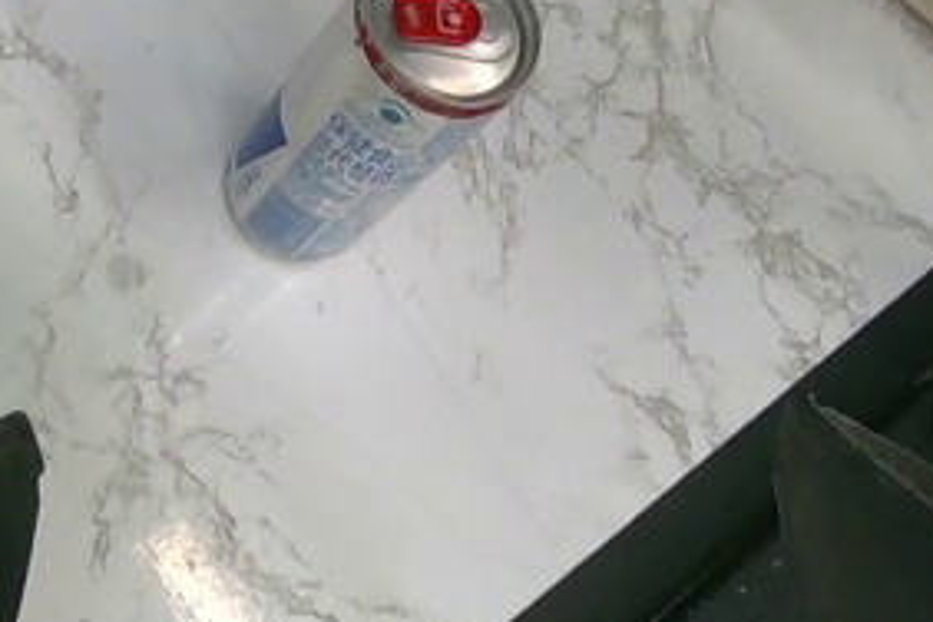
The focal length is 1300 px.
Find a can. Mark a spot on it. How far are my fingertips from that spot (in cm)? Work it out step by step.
Where the fingertips would meet: pixel (401, 440), depth ≈ 14.9 cm
Can: pixel (431, 51), depth ≈ 33.8 cm
Ahead = object depth - fingertip depth = 33.8 - 14.9 = 18.9 cm
Right of the fingertips ≈ 0.6 cm
Down from the fingertips ≈ -7.8 cm
Straight-line distance = sqrt(ahead^2 + right^2 + down^2) = sqrt(18.9^2 + 0.6^2 + (-7.8)^2) = 20.5 cm
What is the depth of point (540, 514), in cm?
46.1
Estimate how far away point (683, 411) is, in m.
0.499
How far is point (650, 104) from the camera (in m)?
0.539
